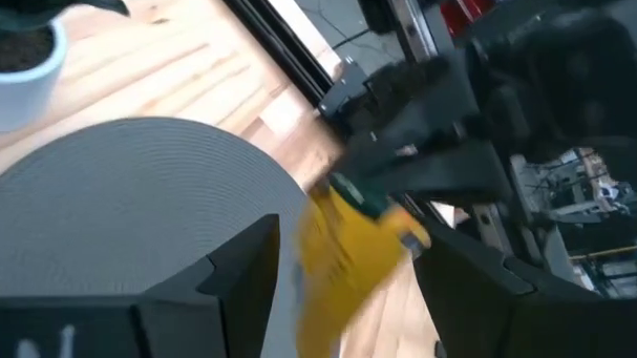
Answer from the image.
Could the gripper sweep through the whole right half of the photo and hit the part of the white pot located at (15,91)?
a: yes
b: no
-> b
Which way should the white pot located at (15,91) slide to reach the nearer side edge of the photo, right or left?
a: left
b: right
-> a
